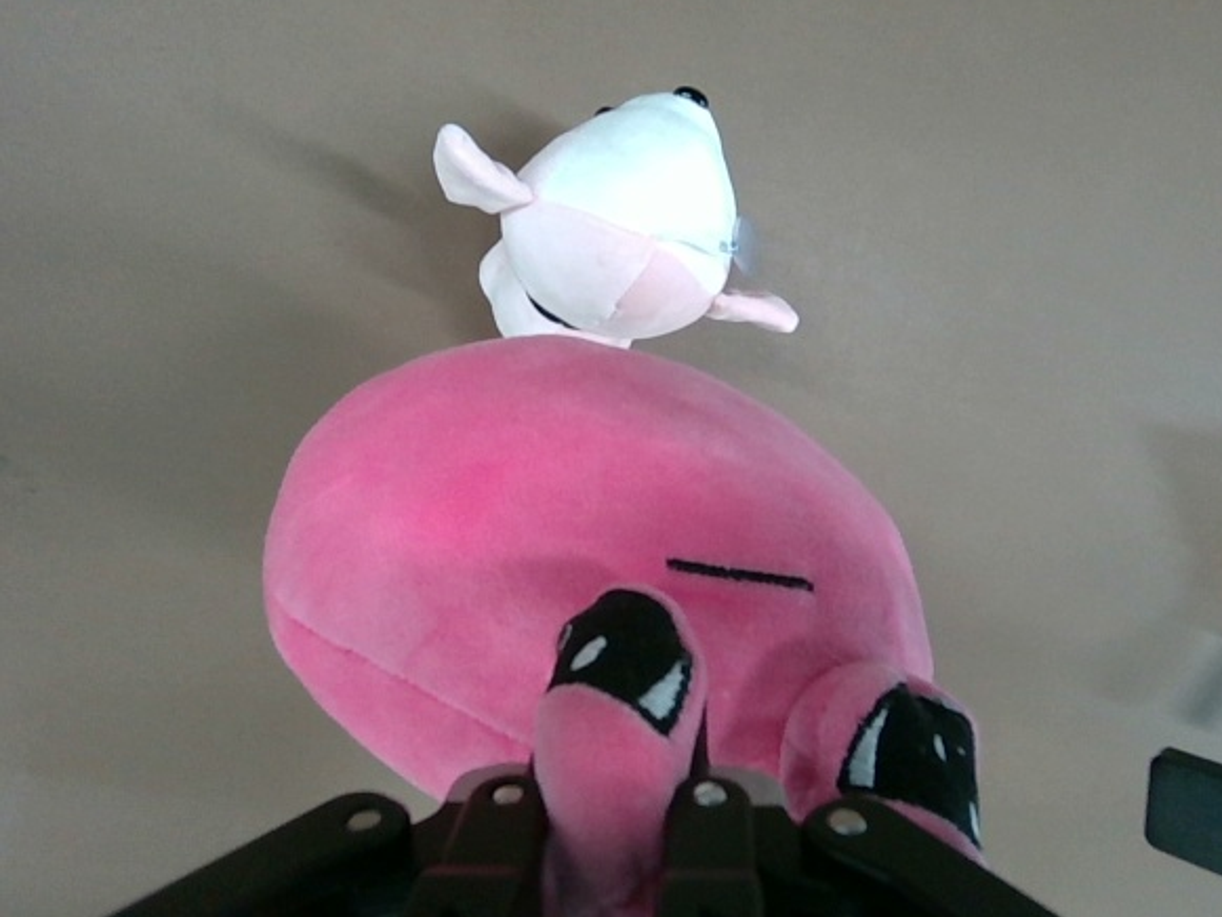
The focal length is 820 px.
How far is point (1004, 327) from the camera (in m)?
0.586
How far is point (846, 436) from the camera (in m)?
0.570
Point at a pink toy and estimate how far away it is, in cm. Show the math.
Location: (501, 484)
Opposite edges: (326, 708), (903, 551)
Size in the image = √((903 − 326)² + (708 − 551)²) = 598 px
Real size ≈ 13.7 cm
Distance = focal length × real size ÷ size in the image = 820 × 13.7 ÷ 598 = 18.8 cm
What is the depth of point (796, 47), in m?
0.492
